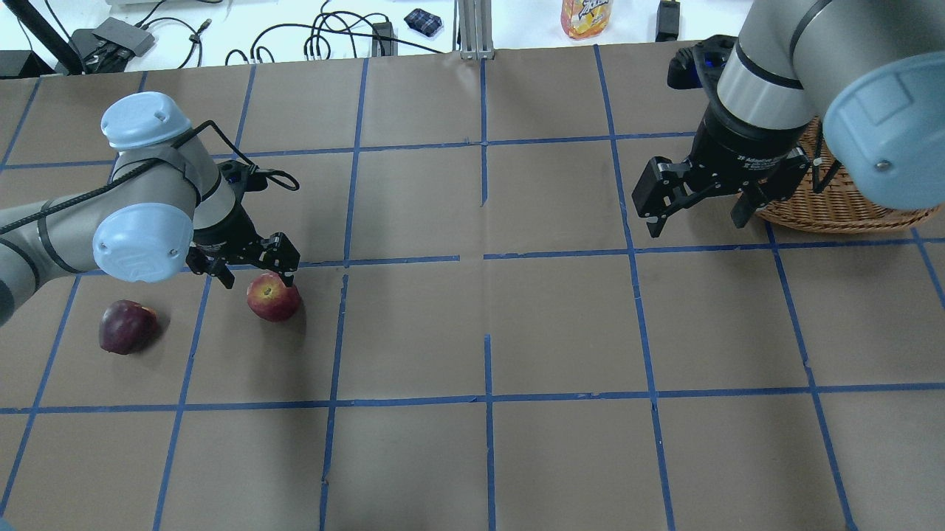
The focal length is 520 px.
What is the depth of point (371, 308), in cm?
86.0
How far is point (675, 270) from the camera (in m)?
0.858
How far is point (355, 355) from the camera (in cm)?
82.7
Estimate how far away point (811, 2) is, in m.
0.291
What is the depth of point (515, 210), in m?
0.916
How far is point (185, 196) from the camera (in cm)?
51.3
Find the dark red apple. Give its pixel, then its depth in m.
(125, 327), 0.797 m
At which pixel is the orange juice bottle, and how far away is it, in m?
(579, 18), 1.146 m
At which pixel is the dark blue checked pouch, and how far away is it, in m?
(426, 23), 1.208 m
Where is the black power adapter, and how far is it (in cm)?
(667, 18), 115.8 cm
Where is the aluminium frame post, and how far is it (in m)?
(474, 16), 0.975 m
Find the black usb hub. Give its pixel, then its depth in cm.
(119, 34), 123.5 cm
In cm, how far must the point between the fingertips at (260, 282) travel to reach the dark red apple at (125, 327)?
22.7
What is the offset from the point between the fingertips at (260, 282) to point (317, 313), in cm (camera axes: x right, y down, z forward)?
6.1, 5.4, 8.0
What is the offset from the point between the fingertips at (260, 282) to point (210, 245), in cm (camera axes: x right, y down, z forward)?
-0.7, -5.1, -13.5
